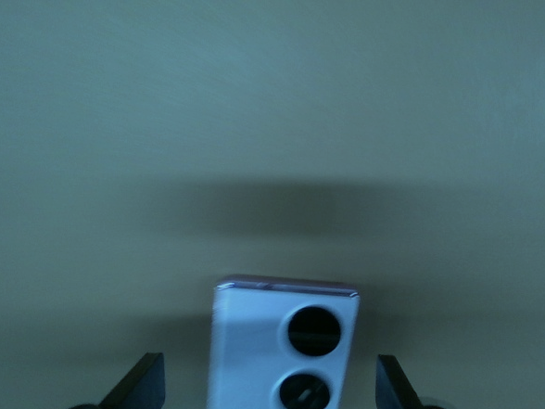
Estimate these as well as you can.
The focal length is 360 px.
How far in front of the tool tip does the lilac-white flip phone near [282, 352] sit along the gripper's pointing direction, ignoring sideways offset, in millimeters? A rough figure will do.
30
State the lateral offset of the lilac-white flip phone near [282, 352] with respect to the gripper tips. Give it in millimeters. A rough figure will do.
right by 4
